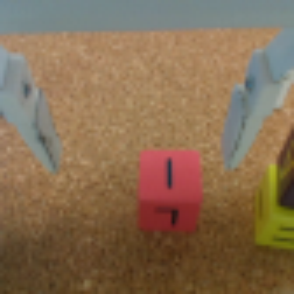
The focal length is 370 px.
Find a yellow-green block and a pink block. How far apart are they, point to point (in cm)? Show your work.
Yellow-green block: pixel (274, 222), depth ≈ 19.1 cm
Pink block: pixel (169, 183), depth ≈ 19.9 cm
Gap in the image plane ≈ 5.7 cm
Depth gap = 19.9 − 19.1 = 0.8 cm
Straight-line distance = √(gap in the image plane² + depth gap²) = √(5.7² + 0.8²) = 5.8 cm
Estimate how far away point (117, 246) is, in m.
0.214
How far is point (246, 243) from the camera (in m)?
0.217
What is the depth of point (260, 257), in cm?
21.3
